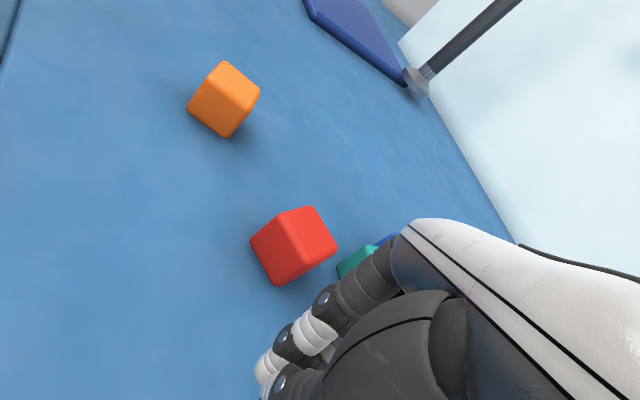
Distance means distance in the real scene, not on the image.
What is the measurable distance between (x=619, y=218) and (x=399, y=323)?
2.490ft

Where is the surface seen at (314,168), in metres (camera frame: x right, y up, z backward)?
(-0.006, 0.032, -0.376)

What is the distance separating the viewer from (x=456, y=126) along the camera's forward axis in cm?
91.4

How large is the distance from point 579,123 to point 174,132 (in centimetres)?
77.0

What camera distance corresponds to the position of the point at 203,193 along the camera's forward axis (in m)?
0.255

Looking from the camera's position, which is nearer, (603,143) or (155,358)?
(155,358)

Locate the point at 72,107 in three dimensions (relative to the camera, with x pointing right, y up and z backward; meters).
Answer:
(-0.149, 0.056, -0.222)

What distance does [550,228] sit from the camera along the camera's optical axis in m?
0.722

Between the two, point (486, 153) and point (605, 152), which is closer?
point (605, 152)

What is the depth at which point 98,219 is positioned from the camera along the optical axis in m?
0.195

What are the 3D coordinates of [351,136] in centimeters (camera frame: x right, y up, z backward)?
(4.1, 8.3, -48.6)

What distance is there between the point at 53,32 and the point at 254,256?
0.199 meters

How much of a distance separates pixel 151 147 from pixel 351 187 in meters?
0.219

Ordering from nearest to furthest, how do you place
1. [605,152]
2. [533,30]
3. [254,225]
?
[254,225]
[605,152]
[533,30]

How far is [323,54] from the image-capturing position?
59.2cm

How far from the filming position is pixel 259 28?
0.476m

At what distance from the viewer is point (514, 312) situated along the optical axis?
0.066m

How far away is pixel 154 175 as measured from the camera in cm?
23.6

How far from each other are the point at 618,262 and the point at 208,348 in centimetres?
72.4

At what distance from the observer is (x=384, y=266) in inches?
5.37

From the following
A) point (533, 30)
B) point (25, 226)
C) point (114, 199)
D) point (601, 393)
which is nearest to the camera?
point (601, 393)

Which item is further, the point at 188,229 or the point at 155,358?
the point at 188,229

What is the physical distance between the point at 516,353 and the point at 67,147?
9.14 inches
